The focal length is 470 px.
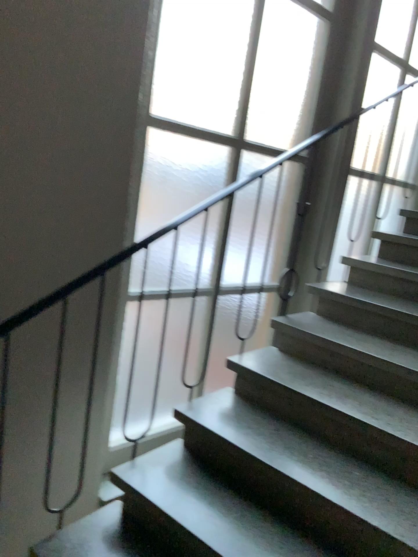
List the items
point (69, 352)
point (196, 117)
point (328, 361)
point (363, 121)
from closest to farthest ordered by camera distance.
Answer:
point (69, 352)
point (328, 361)
point (196, 117)
point (363, 121)

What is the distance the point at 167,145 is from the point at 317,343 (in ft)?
3.88

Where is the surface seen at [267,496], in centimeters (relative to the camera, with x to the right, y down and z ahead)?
(21, 81, 168)

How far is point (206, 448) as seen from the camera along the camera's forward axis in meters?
1.85

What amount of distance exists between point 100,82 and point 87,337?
99cm

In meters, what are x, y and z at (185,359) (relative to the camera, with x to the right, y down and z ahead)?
(-0.14, 0.51, 2.73)

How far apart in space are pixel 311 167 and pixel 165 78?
1134mm

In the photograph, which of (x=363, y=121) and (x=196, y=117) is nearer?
(x=196, y=117)

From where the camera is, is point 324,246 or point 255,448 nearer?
point 255,448

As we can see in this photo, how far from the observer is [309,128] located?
116 inches

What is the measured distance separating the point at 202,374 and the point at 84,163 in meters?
1.56

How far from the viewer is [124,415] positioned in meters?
2.29

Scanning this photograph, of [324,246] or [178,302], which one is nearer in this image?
[178,302]

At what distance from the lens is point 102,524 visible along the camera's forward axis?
179cm

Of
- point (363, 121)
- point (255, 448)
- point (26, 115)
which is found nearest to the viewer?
point (26, 115)

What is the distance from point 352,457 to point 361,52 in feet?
7.76

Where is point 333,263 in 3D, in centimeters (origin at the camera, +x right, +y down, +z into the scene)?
(75, -5, 279)

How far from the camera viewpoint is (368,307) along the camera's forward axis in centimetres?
239

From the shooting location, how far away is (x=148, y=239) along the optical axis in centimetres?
176

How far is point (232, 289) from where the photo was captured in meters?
2.62

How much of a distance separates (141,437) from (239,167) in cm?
151

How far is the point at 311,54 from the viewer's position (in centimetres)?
293

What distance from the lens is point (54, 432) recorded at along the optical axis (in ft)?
6.29
